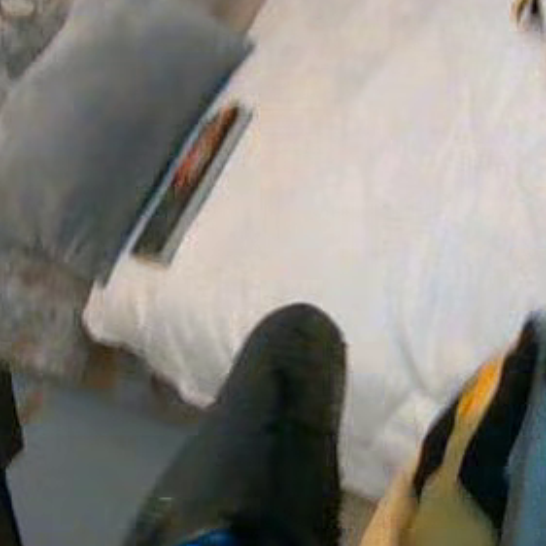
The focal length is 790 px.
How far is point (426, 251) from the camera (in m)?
0.46
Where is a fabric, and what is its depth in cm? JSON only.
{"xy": [98, 119], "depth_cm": 98.7}
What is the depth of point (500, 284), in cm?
39.4
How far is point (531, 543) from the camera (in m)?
0.10
